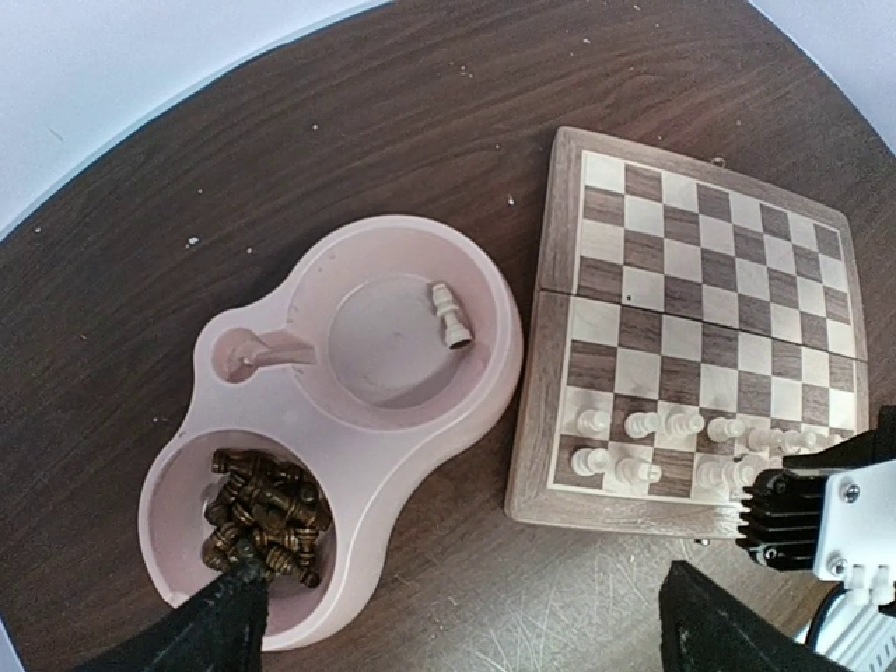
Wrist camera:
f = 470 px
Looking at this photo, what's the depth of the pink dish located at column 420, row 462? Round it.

About 26 centimetres from the camera.

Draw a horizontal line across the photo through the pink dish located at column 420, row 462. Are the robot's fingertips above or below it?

The robot's fingertips appear below the pink dish located at column 420, row 462 in the photo.

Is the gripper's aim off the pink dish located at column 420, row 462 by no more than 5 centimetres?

no

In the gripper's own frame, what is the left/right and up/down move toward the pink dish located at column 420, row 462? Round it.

It's 2 centimetres to the left and 8 centimetres down in the gripper's frame.

